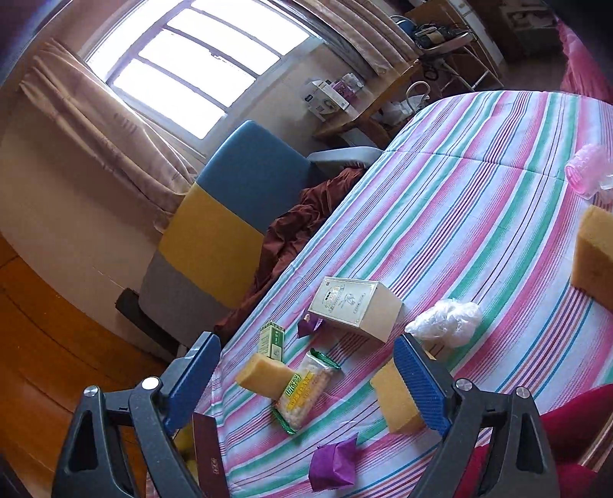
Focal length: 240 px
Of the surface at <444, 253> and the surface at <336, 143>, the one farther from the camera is the surface at <336, 143>.
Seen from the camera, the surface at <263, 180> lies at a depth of 0.931 m.
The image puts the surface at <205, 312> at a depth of 1.065 m.
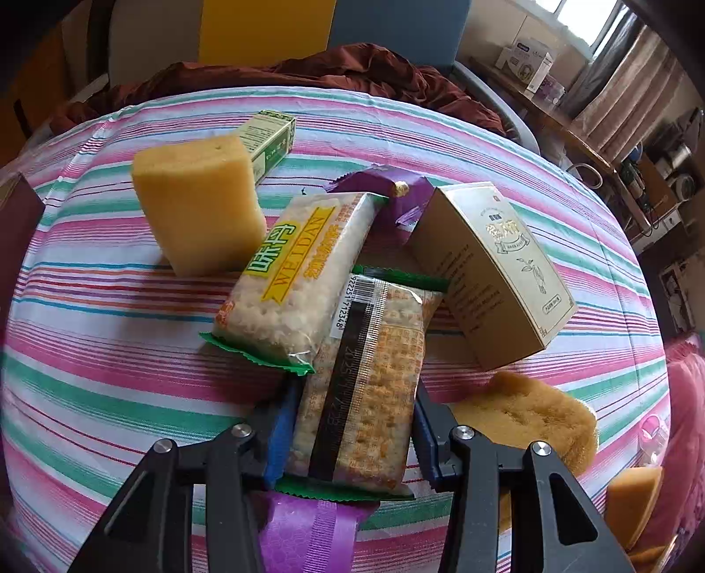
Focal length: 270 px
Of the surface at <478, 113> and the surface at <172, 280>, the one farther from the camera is the surface at <478, 113>.
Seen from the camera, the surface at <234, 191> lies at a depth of 0.098 m.
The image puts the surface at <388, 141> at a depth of 0.212 m.
